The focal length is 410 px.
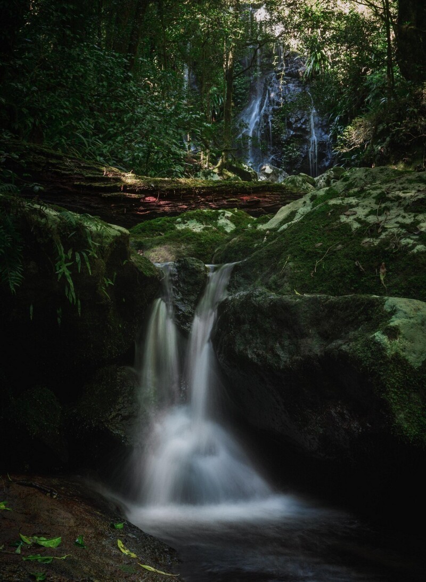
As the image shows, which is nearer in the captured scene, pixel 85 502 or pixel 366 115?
pixel 85 502

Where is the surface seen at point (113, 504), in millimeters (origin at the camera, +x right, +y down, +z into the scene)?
(-771, 1660, 3189)

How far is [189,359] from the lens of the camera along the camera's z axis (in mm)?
4633

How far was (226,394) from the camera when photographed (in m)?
4.11

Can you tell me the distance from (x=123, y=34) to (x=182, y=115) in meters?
3.98

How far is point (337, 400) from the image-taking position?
9.57ft

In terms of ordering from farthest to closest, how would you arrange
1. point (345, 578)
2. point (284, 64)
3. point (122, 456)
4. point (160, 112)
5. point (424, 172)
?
point (284, 64)
point (160, 112)
point (424, 172)
point (122, 456)
point (345, 578)

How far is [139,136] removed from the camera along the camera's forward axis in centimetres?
882

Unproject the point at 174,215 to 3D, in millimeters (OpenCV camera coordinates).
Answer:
(-720, -1436, 7773)

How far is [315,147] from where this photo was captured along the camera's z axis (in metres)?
21.2

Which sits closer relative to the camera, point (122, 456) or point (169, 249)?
point (122, 456)

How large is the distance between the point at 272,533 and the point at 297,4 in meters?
15.2

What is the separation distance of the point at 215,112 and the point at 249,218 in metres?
19.0

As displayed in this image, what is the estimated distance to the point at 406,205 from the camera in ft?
13.8

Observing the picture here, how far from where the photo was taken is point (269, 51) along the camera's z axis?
750 inches

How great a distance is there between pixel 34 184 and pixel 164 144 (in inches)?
249

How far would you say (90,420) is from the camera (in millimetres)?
3859

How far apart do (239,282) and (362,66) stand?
1030 centimetres

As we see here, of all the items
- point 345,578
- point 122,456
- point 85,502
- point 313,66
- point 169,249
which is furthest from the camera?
point 313,66

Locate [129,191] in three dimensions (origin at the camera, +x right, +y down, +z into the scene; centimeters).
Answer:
(-146, -174, 718)

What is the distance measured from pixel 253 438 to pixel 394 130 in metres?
6.08

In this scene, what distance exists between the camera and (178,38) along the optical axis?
45.1ft

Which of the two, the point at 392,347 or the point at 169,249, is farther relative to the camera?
the point at 169,249
